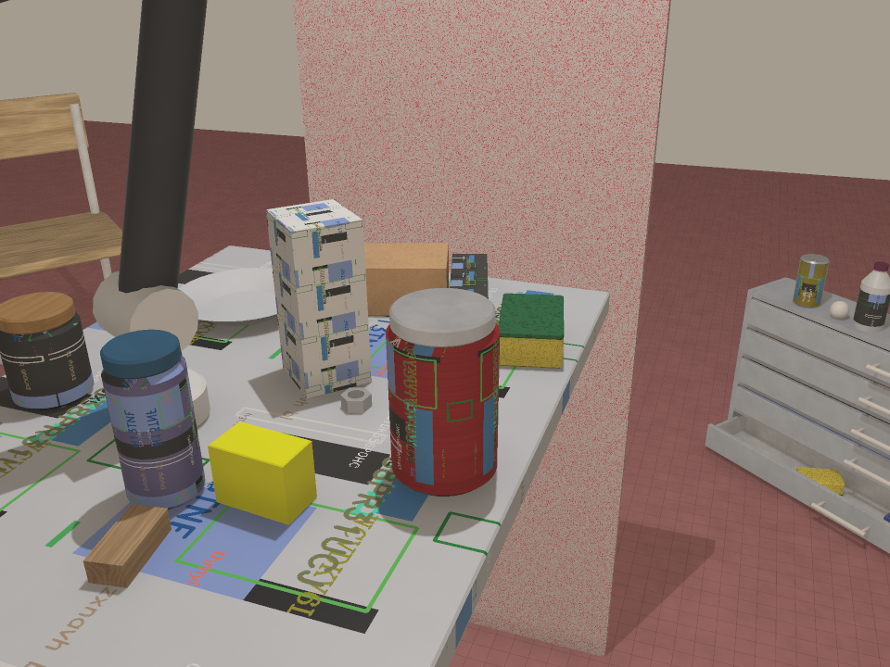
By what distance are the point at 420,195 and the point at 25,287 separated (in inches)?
104.58

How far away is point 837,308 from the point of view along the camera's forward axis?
2003 millimetres

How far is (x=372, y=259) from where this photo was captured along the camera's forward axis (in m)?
0.991

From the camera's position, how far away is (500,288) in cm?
106.7

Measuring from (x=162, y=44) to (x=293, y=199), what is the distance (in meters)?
3.944

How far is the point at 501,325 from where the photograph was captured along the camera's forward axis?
0.874 m

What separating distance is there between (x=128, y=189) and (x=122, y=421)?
20.3 centimetres

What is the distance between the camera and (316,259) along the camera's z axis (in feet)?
2.514

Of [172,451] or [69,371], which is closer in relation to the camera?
[172,451]

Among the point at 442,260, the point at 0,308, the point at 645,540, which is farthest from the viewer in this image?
the point at 645,540

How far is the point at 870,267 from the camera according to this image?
3.543 meters

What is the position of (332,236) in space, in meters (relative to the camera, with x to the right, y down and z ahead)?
(-0.103, -0.089, 0.765)

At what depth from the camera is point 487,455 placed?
2.201ft

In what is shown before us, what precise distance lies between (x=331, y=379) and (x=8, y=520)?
0.992 feet

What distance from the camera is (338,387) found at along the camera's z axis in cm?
83.1

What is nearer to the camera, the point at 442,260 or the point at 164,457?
the point at 164,457

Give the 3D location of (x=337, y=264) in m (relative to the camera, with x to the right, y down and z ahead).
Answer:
(-0.100, -0.064, 0.779)
